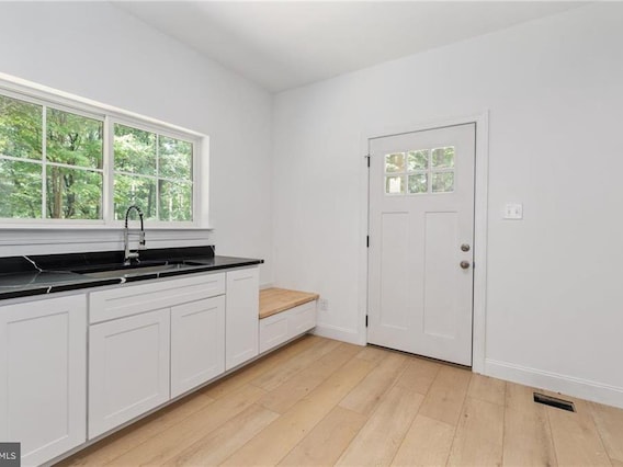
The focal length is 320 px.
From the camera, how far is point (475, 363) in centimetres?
265

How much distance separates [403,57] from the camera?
2943 mm

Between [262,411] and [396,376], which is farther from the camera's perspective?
[396,376]

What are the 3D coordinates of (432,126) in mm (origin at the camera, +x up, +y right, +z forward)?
(922, 1039, 2807)

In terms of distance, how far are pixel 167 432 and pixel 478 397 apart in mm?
2040

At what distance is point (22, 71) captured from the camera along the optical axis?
1745 millimetres

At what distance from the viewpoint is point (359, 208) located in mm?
3172

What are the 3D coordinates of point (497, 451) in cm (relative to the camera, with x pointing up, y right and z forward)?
(-115, 98, 173)

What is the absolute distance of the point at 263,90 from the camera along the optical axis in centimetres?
358

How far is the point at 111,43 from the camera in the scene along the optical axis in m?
2.15

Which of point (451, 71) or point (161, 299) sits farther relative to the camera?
point (451, 71)

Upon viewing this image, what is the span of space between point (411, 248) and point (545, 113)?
138 centimetres

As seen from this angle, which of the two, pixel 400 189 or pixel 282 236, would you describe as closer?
pixel 400 189

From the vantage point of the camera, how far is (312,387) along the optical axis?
2345mm

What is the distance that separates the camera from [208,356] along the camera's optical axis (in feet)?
7.14

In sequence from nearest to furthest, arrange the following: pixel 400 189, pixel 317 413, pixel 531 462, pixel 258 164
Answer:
pixel 531 462
pixel 317 413
pixel 400 189
pixel 258 164

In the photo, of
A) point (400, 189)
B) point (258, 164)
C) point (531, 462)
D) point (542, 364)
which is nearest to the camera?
point (531, 462)

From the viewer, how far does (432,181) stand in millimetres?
2845

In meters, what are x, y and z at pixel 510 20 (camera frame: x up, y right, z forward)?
(1.58, 1.47, 2.44)

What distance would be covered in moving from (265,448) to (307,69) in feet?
10.3

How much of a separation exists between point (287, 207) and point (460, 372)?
2267 millimetres

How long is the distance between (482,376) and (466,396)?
1.32 ft

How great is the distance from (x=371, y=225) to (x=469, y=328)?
121 cm
